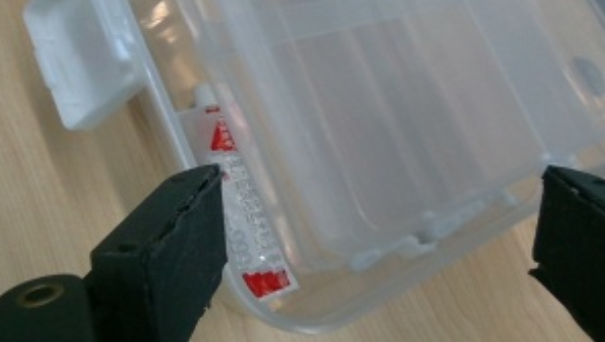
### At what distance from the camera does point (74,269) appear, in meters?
approx. 0.241m

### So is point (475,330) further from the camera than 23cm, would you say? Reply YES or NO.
YES

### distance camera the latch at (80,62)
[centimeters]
approx. 21.4cm

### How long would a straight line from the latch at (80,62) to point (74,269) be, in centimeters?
approx. 10.7cm

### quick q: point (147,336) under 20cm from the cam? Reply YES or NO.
YES

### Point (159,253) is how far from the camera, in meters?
approx. 0.071m

